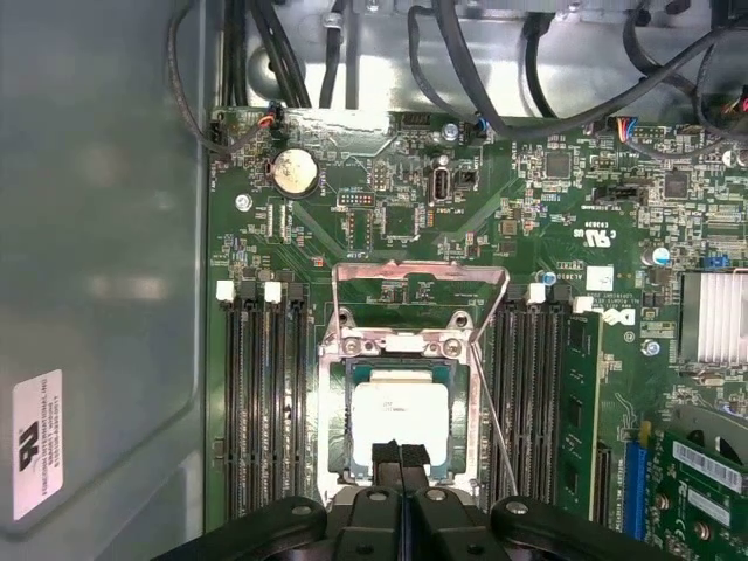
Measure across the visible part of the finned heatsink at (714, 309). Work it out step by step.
Real size: about 4.2 cm
Edges: (714, 274), (714, 362)
Size in the image = 362 - 274 = 88 px
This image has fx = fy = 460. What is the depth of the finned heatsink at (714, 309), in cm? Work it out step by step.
Distance = focal length * real size / size in the image = 460 * 4.2 / 88 = 22.0 cm
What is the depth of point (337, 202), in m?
0.22
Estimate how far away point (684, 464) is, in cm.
19.0
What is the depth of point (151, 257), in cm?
16.3
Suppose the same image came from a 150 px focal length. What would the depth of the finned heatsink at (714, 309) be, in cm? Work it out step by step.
Distance = focal length * real size / size in the image = 150 * 4.2 / 88 = 7.2 cm
